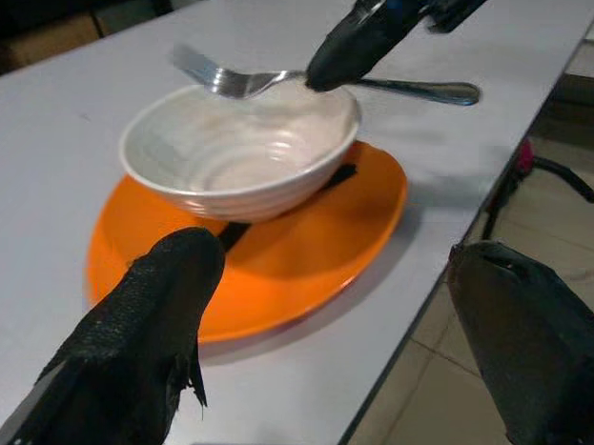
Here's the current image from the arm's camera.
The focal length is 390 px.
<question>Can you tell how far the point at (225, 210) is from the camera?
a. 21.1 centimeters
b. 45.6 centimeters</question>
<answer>a.</answer>
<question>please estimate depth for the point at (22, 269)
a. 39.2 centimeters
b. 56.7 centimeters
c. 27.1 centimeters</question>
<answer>c.</answer>
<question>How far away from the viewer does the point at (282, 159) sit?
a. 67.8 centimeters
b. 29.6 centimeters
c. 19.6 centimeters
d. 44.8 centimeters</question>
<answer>b.</answer>
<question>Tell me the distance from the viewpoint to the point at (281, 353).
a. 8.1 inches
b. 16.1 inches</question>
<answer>a.</answer>
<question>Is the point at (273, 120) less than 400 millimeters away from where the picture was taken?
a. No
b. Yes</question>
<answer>b.</answer>
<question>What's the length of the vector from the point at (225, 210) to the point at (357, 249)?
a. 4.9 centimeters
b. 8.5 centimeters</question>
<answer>b.</answer>
